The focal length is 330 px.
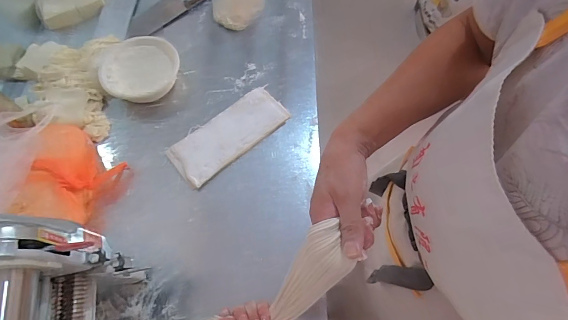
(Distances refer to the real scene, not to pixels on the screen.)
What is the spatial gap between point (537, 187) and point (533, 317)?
0.312ft

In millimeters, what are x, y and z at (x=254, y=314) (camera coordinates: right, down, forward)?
(-47, 248, 529)

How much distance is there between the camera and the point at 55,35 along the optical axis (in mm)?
1003

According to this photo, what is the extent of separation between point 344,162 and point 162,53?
71.4 centimetres

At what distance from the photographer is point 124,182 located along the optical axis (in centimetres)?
76.9

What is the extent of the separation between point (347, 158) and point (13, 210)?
650 millimetres

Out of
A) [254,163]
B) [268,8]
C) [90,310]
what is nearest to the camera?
[90,310]

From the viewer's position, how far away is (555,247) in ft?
0.666

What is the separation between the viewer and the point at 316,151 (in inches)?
31.38

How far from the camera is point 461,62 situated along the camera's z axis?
0.417 metres

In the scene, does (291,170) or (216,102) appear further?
(216,102)

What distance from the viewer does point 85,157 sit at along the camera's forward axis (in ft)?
2.480

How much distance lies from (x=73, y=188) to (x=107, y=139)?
16.2 cm

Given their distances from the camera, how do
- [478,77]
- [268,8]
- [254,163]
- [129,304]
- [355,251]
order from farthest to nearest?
[268,8]
[254,163]
[129,304]
[478,77]
[355,251]

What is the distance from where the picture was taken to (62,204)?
683 millimetres

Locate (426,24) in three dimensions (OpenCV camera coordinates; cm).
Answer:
(88.2, -83.5, 203.5)

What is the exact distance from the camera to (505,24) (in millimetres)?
315

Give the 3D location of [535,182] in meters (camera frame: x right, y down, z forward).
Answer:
(0.156, 0.014, 0.204)

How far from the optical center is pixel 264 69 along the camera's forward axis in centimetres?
90.9

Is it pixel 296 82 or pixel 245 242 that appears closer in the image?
pixel 245 242

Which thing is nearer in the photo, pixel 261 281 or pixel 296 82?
pixel 261 281

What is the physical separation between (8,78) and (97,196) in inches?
18.20

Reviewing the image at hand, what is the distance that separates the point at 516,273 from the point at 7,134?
881 millimetres
